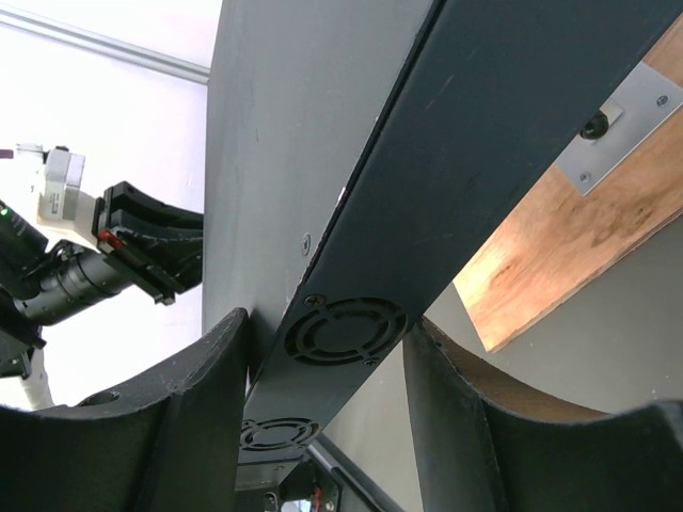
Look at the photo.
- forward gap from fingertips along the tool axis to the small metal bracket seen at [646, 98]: 22.1 cm
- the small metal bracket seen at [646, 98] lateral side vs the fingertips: right
